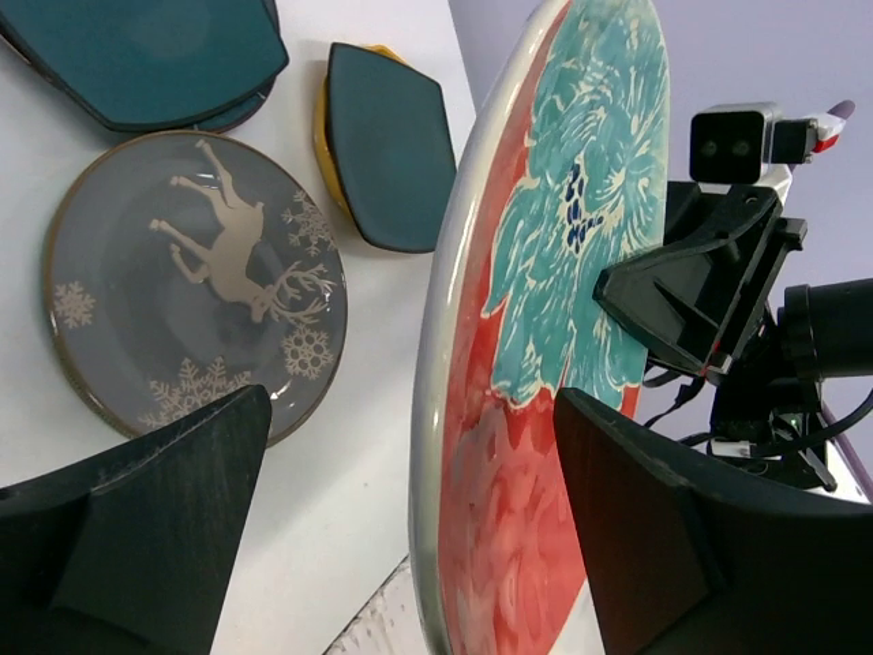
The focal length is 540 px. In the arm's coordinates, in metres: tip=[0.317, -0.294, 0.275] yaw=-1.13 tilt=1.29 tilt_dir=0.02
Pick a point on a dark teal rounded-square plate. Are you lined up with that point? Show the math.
Dark teal rounded-square plate: pixel (138, 56)
Going straight down, the gripper lands at: (411, 396)
Offset right in the image ≈ 0.002 m
Offset up in the image ≈ 0.209 m
Image right, in the arm's axes = (cos(yaw), sin(yaw)) = (cos(-1.13), sin(-1.13)) = (0.427, -0.904)
Image up, in the arm's axes = (-sin(yaw), cos(yaw)) = (0.904, 0.427)
Move = offset right × image right + offset up × image up = 0.002 × (0.427, -0.904) + 0.209 × (0.904, 0.427) = (0.190, 0.087) m
New position = tip + move = (0.317, -0.294) + (0.190, 0.087) = (0.507, -0.207) m
Length of the move = √(0.190² + 0.087²) = 0.209 m
Lined up (within 0.02 m)? 0.209 ≥ 0.02, so no
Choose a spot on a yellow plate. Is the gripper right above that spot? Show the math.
Yellow plate: pixel (323, 137)
Going straight down, the gripper lands at: (411, 396)
Offset right in the image ≈ 0.153 m, after correcting for the viewing angle (in raw pixels, the point is left of the landing spot)
Offset up in the image ≈ 0.231 m
Image right, in the arm's axes = (cos(yaw), sin(yaw)) = (cos(-1.13), sin(-1.13)) = (0.427, -0.904)
Image up, in the arm's axes = (-sin(yaw), cos(yaw)) = (0.904, 0.427)
Move = offset right × image right + offset up × image up = 0.153 × (0.427, -0.904) + 0.231 × (0.904, 0.427) = (0.274, -0.040) m
New position = tip + move = (0.317, -0.294) + (0.274, -0.040) = (0.591, -0.334) m
Length of the move = √(0.274² + (-0.040)²) = 0.277 m
Lined up (within 0.02 m)? 0.277 ≥ 0.02, so no
